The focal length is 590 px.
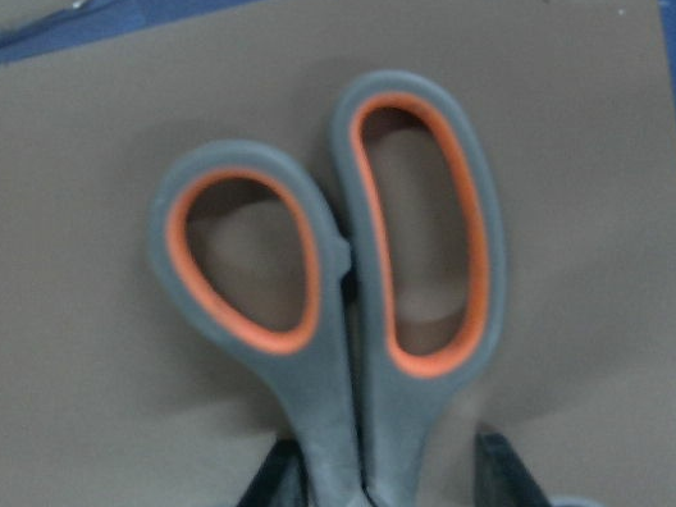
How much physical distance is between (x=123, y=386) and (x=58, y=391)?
1.5 centimetres

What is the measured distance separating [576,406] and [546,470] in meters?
0.018

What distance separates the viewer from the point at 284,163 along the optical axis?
5.28 inches

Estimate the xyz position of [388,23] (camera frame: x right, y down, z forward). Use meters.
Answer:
(0.011, -0.052, 0.135)

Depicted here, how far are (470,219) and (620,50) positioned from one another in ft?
0.172

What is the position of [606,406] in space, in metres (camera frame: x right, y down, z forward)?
(0.068, 0.039, 0.150)

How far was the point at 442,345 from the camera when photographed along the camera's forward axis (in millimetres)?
146

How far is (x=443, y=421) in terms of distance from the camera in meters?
0.148

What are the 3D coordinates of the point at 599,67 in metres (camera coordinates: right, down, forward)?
(0.061, -0.044, 0.138)

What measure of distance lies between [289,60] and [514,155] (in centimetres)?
5.7

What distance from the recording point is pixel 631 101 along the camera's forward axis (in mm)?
140

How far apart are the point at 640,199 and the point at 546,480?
0.244 ft

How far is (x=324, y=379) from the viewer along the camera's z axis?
0.139 meters

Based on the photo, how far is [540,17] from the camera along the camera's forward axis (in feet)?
0.447

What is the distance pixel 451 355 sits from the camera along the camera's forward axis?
0.141 m

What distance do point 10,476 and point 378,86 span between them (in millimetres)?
128

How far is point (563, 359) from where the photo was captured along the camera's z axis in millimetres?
147

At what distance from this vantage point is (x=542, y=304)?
5.71 inches
